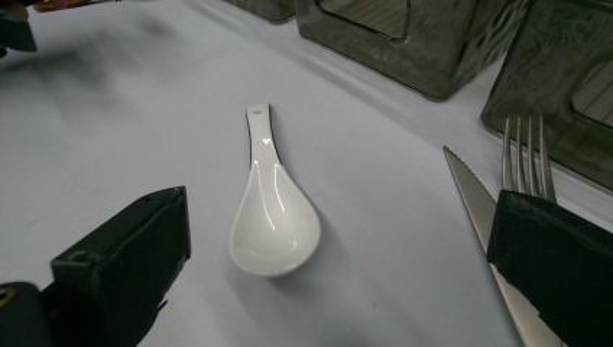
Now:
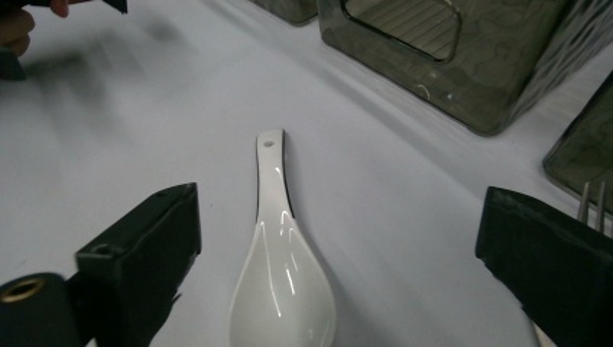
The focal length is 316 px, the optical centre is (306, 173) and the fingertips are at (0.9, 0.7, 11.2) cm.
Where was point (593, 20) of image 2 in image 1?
[508, 5]
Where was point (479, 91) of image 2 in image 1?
[428, 64]
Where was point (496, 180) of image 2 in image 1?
[447, 132]
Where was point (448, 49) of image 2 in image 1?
[402, 30]
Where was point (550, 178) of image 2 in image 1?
[487, 128]
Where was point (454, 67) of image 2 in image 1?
[407, 44]
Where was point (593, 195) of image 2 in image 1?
[513, 133]
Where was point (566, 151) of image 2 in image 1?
[496, 105]
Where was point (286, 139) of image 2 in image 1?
[272, 111]
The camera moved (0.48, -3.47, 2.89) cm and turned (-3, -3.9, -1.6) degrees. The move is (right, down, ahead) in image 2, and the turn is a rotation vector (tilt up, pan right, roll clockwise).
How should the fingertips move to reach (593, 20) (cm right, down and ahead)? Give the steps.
Match in image 1: (508, 5)
Lens distortion: small
With the camera's turn undone = (508, 5) rotated by (3, 3.9, 1.6) degrees = (552, -19)
Shift in x = 552 - 593 = -41 px
Pixels from centre = 552 - 306 = 246 px
Depth = (focal length * move right - pixels from centre * move ahead) / shift = (316 * 0.48 - 246 * 2.89) / (-41) = (151.68 - 710.94) / (-41) = -559.26 / (-41) = 13.6 cm
Right of the camera = (x - centre x) * depth / focal length = (593 - 306) * 13.6 / 316 = 12.4 cm
Down from the camera = (y - centre y) * depth / focal length = (20 - 173) * 13.6 / 316 = -6.6 cm
From the fingertips = (right, down, depth) - fingertips = (12.4, -6.6, 13.6) - (0.9, 0.7, 11.2) = (11.5, -7.3, 2.4) cm
If I closed now, would that point be between the fingertips? no
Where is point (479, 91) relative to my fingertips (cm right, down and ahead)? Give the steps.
Match in image 1: (428, 64)
Lens distortion: small
With the camera's turn undone = (428, 64) rotated by (3, 3.9, 1.6) degrees = (460, 45)
Shift in y = 45 - 91 = -46 px
Pixels from centre = 45 - 173 = -128 px
Depth = (focal length * move down - pixels from centre * move ahead) / shift = (316 * (-3.47) - (-128) * 2.89) / (-46) = (-1096.52 - (-369.92)) / (-46) = -726.6 / (-46) = 15.8 cm
Right of the camera = (x - centre x) * depth / focal length = (479 - 306) * 15.8 / 316 = 8.7 cm
Down from the camera = (y - centre y) * depth / focal length = (91 - 173) * 15.8 / 316 = -4.1 cm
From the fingertips = (right, down, depth) - fingertips = (8.7, -4.1, 15.8) - (0.9, 0.7, 11.2) = (7.8, -4.8, 4.6) cm
If I closed now, would that point be between the fingertips? no
